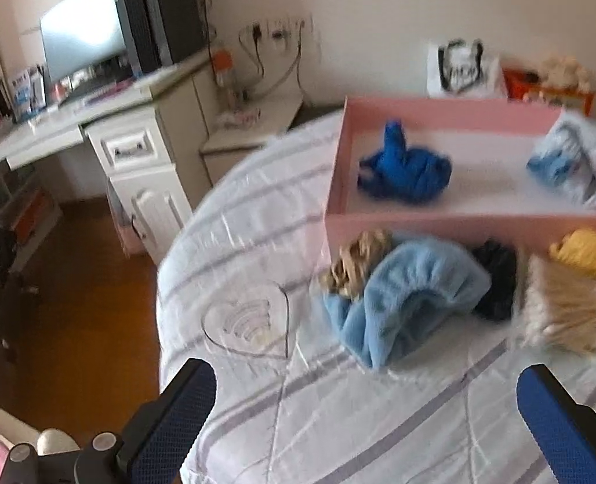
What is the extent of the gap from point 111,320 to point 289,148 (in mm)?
1639

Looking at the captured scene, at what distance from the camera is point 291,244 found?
0.377 m

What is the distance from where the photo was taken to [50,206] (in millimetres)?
2698

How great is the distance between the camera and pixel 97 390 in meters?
1.431

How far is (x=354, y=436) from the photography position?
235 mm

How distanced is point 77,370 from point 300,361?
1.748 m

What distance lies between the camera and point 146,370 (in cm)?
147.4

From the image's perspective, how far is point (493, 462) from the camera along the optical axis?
195 millimetres

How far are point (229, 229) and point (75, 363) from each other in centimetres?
168.3

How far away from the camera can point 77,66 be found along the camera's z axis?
1.735 meters

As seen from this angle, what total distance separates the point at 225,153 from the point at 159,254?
0.667 metres

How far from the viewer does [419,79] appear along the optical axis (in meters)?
1.743

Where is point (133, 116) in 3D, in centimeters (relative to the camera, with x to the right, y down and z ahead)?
(-70.2, -51.7, 138.6)

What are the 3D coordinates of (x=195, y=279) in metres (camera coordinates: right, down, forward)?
(-0.106, 0.036, 0.371)

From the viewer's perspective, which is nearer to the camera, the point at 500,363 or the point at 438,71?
the point at 500,363

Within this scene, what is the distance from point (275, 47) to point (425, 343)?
6.084 feet

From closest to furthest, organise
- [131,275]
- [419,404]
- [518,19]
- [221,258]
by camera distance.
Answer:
[419,404], [221,258], [518,19], [131,275]

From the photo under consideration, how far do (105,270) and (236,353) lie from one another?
6.743 feet

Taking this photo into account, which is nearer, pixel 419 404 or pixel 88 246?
pixel 419 404

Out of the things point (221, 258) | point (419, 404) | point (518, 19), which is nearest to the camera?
point (419, 404)

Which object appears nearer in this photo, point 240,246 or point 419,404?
point 419,404

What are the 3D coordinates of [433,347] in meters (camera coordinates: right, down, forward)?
(0.104, 0.082, 0.268)

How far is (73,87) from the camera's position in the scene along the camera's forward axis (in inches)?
78.12
